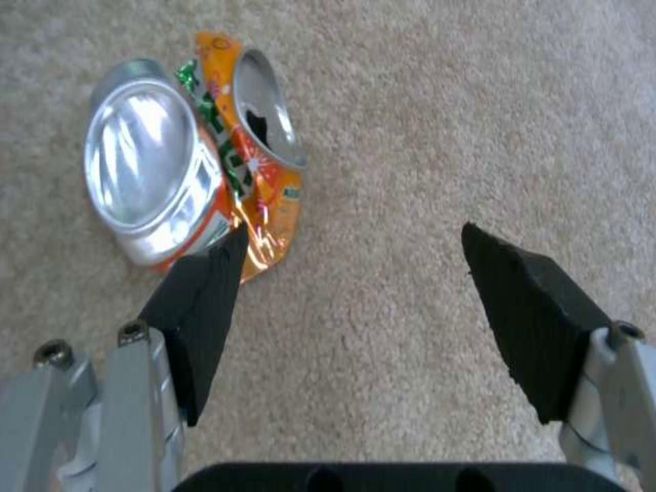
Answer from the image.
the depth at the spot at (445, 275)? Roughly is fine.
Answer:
22 cm
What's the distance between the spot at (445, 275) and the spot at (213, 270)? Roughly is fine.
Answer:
17 cm
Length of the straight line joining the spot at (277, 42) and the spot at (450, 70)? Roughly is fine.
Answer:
14 cm
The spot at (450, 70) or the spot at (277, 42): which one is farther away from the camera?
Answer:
the spot at (450, 70)
